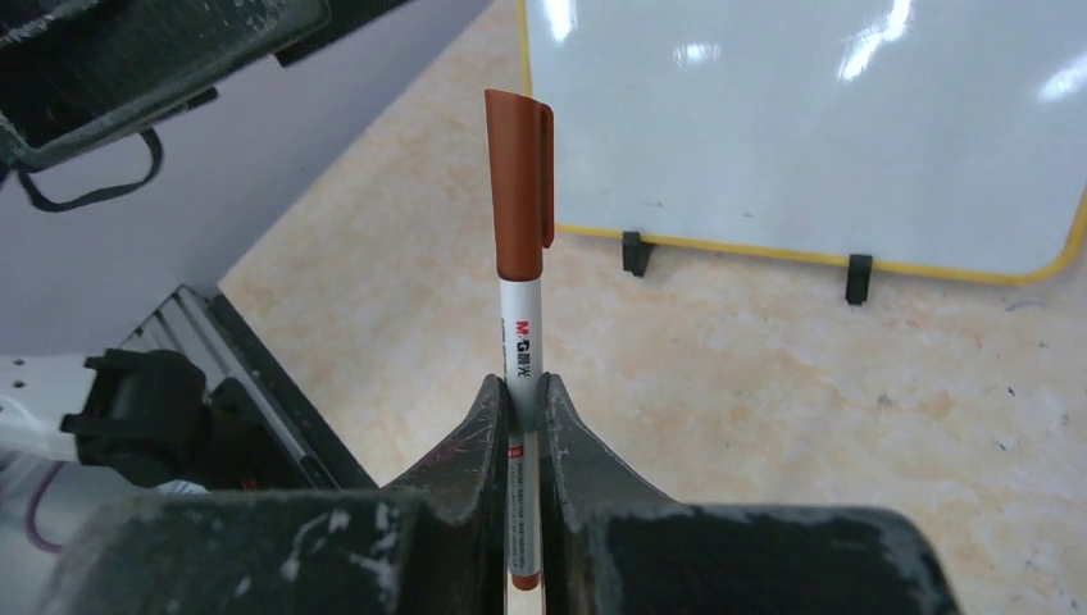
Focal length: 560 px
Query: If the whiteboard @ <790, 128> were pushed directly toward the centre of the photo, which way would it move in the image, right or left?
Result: left
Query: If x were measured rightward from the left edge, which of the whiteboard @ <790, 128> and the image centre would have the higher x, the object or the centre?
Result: the object
